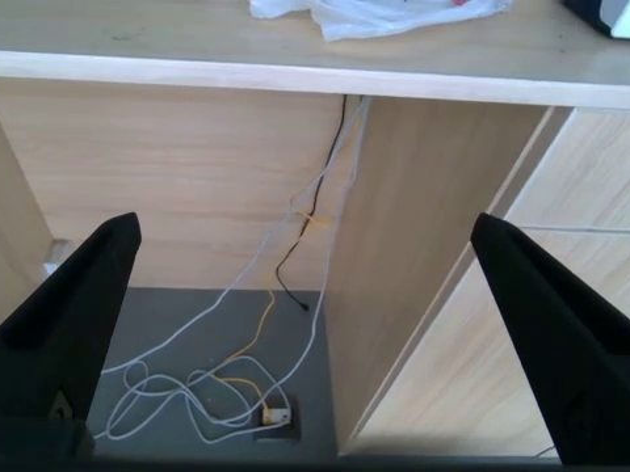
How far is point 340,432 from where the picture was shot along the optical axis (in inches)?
41.16

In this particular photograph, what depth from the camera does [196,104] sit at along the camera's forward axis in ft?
2.864

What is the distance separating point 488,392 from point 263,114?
0.661 m

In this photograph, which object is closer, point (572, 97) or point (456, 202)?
point (572, 97)

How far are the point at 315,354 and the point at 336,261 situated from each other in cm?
28.0

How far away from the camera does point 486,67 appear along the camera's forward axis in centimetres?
31.7

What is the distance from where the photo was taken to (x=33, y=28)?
292 millimetres

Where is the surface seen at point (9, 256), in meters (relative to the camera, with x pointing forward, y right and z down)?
(0.903, -0.669, 0.045)

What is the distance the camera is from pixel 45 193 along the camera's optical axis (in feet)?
3.283

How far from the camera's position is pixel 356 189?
0.971m

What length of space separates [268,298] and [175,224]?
36.9 cm

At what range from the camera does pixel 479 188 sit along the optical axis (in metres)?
0.472

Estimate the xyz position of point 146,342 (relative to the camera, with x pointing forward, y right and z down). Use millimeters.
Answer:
(1178, -469, 300)

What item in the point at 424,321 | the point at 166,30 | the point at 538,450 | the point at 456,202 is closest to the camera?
the point at 166,30

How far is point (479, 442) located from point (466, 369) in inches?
15.15

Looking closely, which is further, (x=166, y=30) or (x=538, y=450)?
(x=538, y=450)

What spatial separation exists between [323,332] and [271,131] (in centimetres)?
61.2

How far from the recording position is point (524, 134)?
39.8 centimetres

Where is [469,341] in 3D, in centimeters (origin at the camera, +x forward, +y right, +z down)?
(60.1, 20.6, 14.3)

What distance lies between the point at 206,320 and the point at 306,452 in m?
0.448

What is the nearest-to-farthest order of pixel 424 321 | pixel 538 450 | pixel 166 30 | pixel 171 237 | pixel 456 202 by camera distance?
1. pixel 166 30
2. pixel 456 202
3. pixel 424 321
4. pixel 538 450
5. pixel 171 237

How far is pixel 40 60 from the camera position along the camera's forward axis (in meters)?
0.261

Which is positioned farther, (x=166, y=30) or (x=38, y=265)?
(x=38, y=265)
